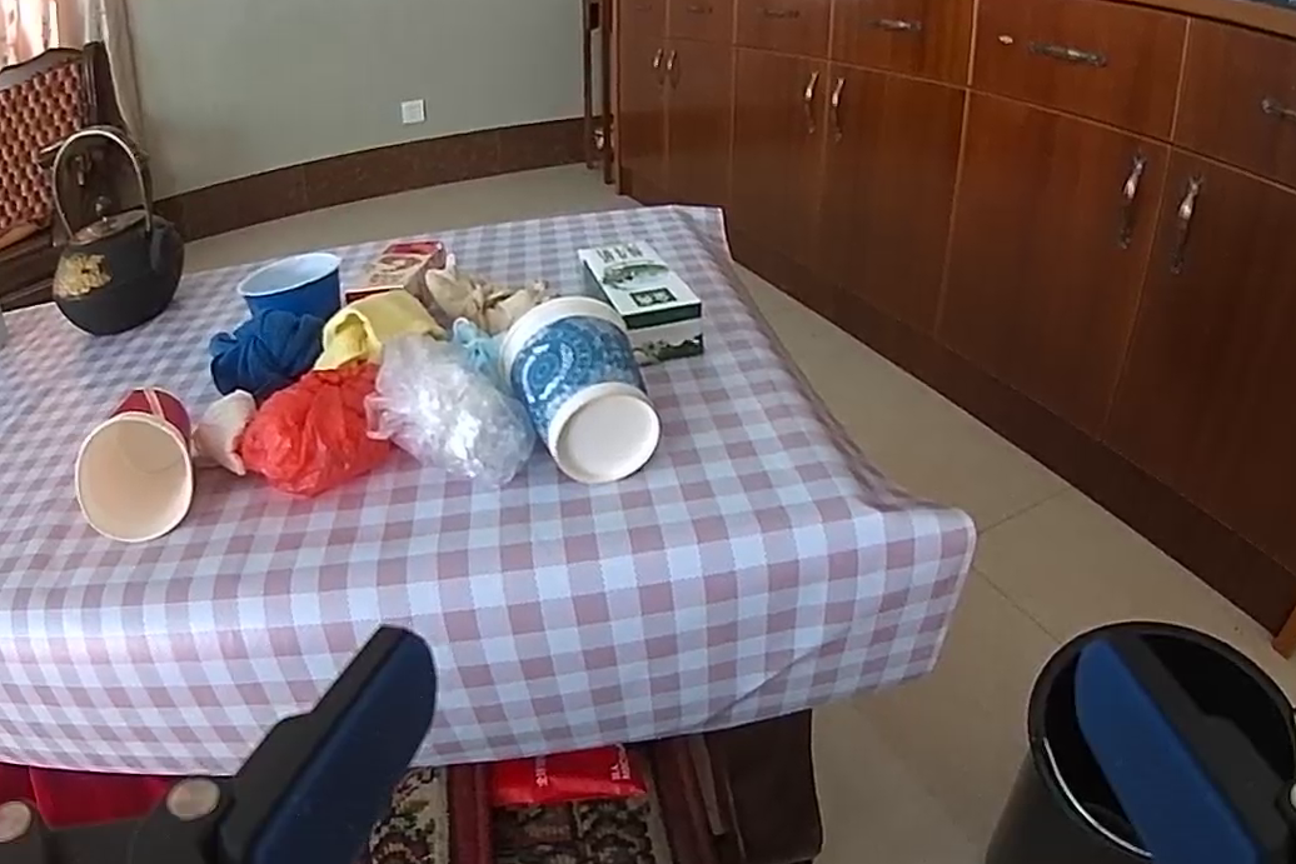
- breadth of the blue-patterned paper cup at (566, 356): 6 cm.
- more distant of the black teapot at (120, 265) / the blue-patterned paper cup at (566, 356): The black teapot.
- the red paper cup at (134, 463) camera depth: 31 cm.
